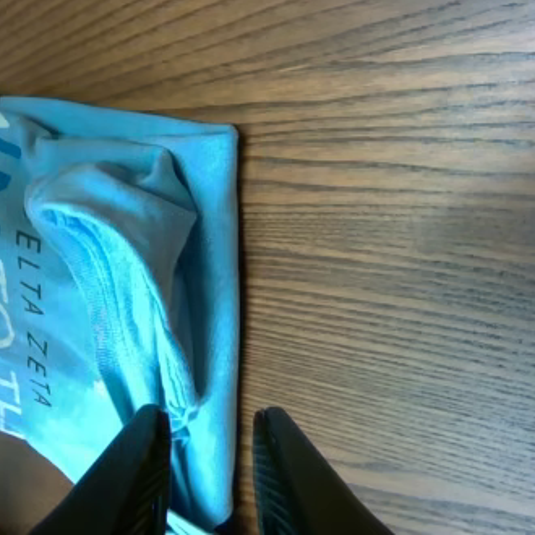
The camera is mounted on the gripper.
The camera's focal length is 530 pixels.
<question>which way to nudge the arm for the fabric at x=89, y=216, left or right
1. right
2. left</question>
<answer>2</answer>
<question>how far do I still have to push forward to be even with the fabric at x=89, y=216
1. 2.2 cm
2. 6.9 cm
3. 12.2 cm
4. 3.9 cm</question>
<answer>3</answer>
